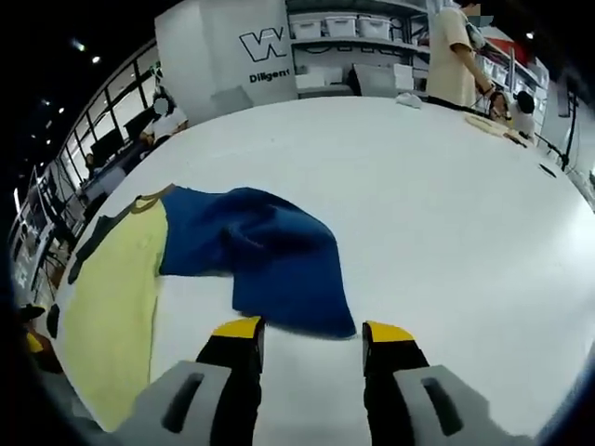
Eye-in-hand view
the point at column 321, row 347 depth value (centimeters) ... 12.4
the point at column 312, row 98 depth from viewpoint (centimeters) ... 76.6
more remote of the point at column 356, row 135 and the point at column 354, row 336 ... point at column 356, row 135
